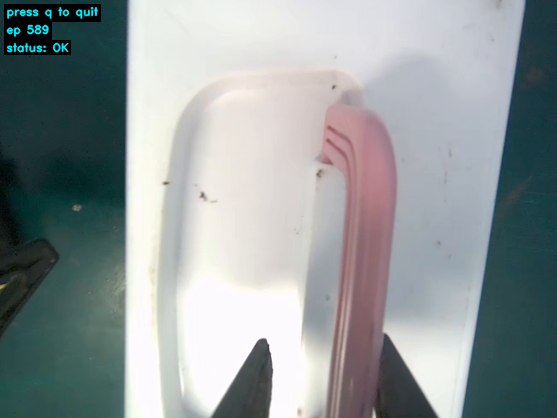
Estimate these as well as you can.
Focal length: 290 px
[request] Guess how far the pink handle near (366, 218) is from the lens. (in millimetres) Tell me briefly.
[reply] 57 mm or so.
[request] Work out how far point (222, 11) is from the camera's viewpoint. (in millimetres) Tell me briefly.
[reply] Estimated at 105 mm.
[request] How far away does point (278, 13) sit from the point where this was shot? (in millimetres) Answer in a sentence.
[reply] It's roughly 102 mm from the lens.
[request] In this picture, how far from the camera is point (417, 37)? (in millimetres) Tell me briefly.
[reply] 98 mm from the camera.
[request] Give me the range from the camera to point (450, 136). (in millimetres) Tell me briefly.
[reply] Roughly 107 mm.
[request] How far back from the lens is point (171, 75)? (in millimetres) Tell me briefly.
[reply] 112 mm, roughly.
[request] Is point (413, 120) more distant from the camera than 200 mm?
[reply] No
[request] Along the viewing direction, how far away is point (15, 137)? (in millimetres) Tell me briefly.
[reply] Approximately 226 mm.
